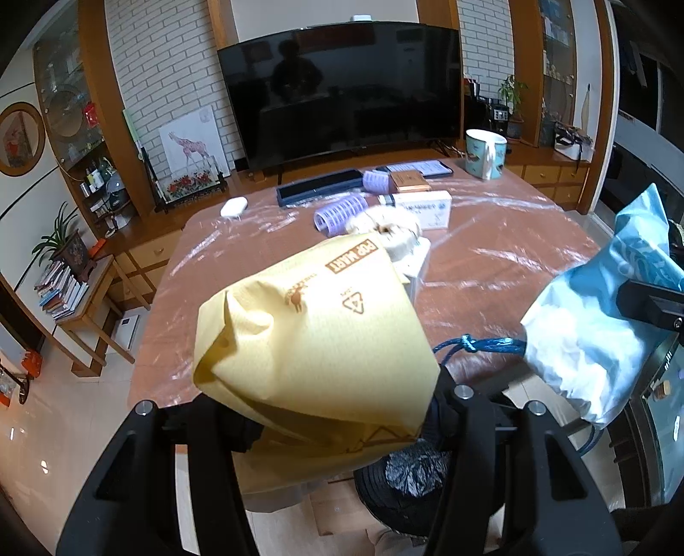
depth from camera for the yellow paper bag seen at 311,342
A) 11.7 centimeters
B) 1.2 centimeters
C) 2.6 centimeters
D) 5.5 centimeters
D)
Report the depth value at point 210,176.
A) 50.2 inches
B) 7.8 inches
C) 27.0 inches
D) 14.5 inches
A)
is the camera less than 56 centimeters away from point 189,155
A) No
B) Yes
A)
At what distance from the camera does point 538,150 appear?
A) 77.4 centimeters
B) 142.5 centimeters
B)
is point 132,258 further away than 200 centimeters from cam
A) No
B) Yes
A)
